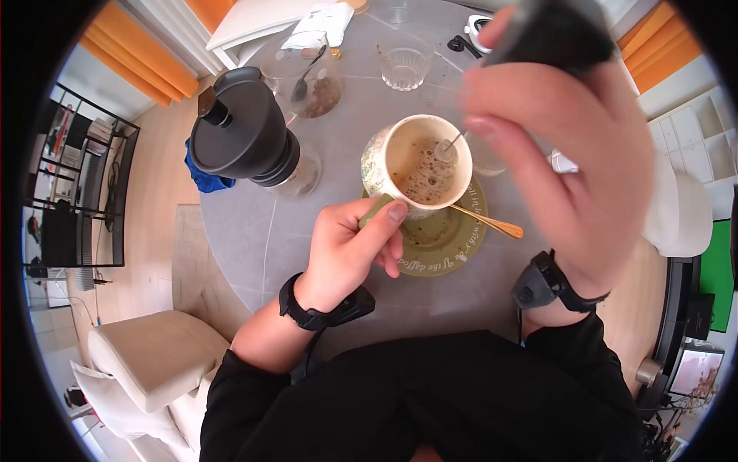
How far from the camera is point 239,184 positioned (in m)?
0.32

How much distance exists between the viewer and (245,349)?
23.6 centimetres

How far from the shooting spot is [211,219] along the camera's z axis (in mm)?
324

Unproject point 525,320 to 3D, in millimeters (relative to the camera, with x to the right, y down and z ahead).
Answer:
(178, 108, 256)

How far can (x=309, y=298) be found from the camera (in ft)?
0.68

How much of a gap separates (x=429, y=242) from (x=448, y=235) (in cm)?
2.7

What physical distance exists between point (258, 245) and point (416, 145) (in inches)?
10.34

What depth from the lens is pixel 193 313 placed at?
936 mm

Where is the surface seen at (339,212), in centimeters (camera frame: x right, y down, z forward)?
(-3.9, -2.0, 19.0)

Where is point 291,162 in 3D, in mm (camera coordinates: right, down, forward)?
(-105, -81, 235)

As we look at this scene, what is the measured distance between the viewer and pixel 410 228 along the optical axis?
31.0cm

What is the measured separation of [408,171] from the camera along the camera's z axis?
0.761 feet

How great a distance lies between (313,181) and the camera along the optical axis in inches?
12.69

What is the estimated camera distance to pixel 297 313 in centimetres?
21.0

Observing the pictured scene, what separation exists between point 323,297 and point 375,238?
0.08 metres
